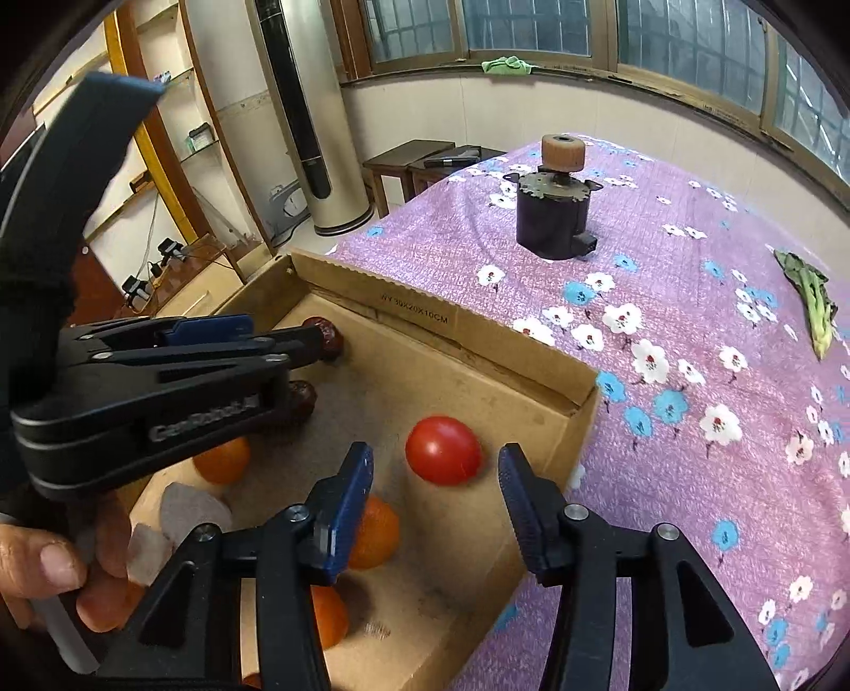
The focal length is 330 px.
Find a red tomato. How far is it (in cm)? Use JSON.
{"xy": [441, 449], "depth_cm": 12.6}
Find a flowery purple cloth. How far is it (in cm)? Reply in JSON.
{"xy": [642, 318], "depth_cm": 18.0}
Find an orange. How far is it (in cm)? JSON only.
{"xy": [379, 533], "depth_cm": 11.0}
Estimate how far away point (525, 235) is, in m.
0.235
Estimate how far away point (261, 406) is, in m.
0.085
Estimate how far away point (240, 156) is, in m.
1.276
